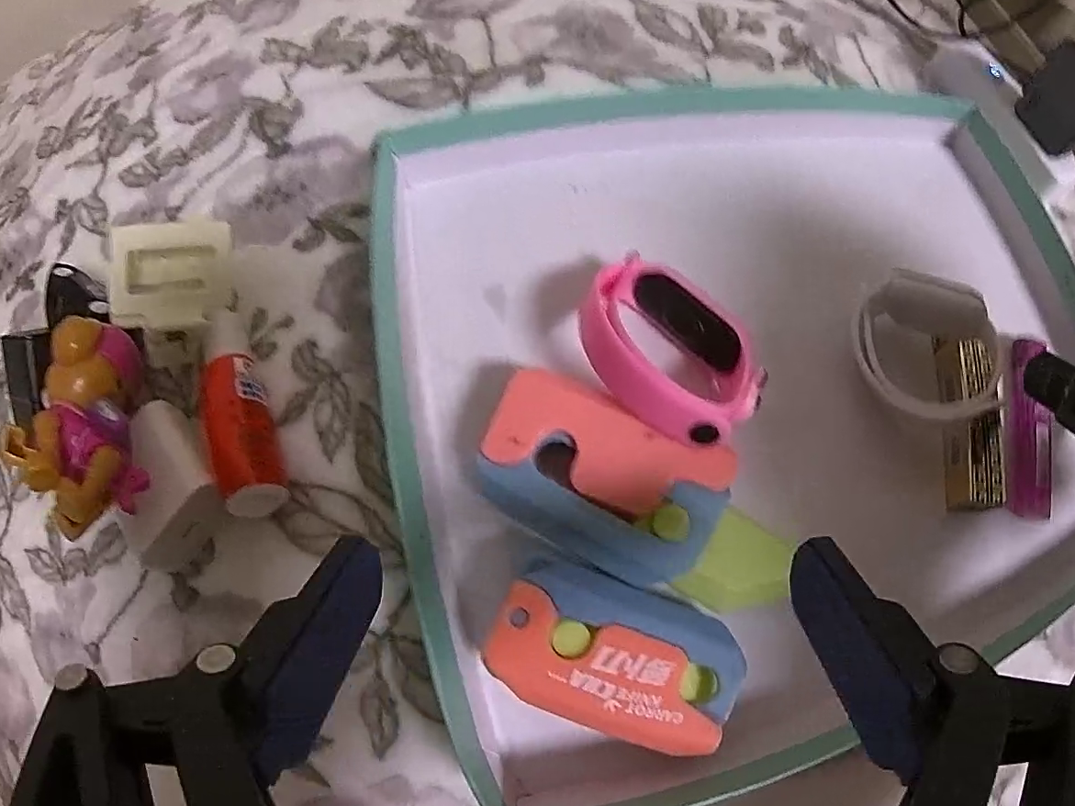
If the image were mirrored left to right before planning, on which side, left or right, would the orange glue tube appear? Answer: right
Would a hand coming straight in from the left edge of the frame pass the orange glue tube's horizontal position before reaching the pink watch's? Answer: yes
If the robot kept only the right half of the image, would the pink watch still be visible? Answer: yes
